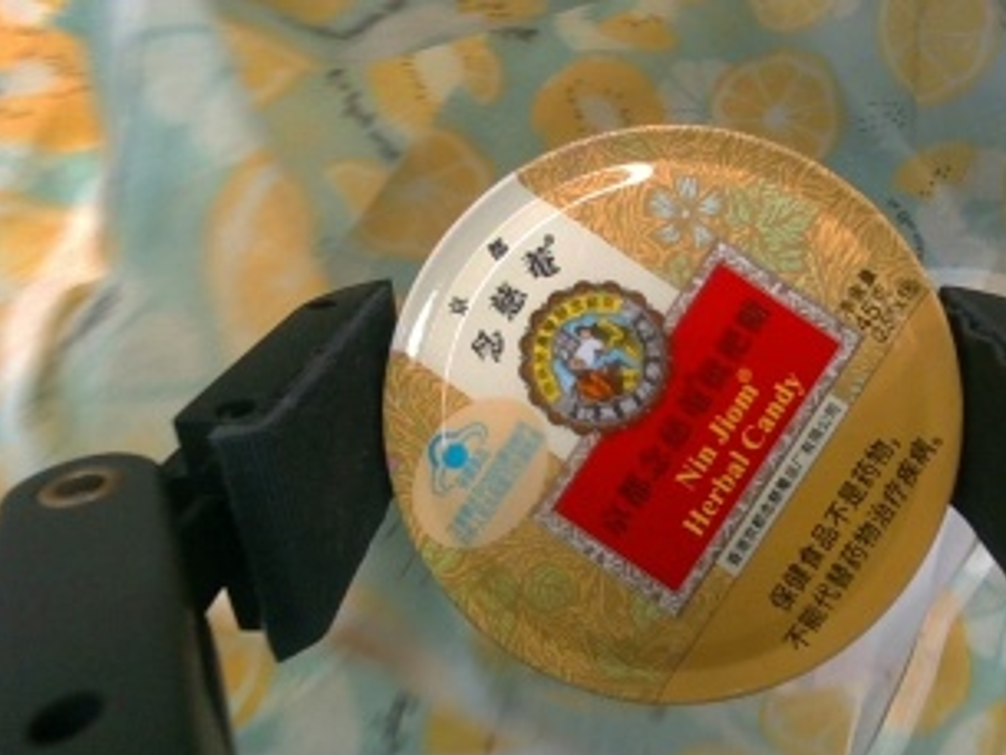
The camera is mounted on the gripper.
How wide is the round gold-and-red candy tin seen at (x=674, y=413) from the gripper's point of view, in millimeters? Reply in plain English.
The real width of the round gold-and-red candy tin seen at (x=674, y=413) is roughly 66 millimeters.
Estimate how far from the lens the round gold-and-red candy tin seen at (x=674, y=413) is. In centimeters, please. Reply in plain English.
Seen from the camera, the round gold-and-red candy tin seen at (x=674, y=413) lies at a depth of 8.0 centimeters.
